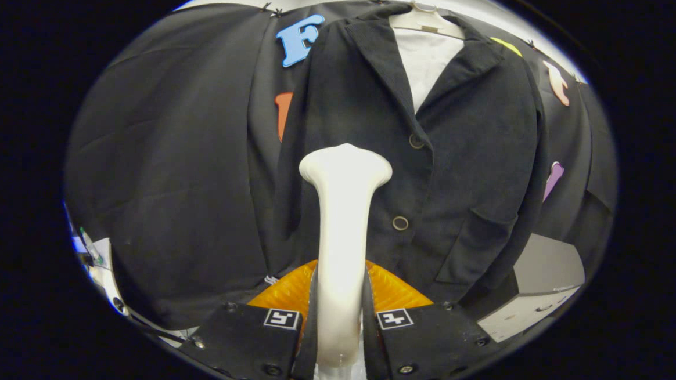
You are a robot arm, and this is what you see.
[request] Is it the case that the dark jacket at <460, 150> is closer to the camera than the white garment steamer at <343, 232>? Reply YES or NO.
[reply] NO.
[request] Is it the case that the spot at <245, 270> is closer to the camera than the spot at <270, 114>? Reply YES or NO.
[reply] NO.
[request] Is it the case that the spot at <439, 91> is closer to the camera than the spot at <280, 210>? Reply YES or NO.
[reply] YES.
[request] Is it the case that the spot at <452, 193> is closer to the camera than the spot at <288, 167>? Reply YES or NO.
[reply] YES.
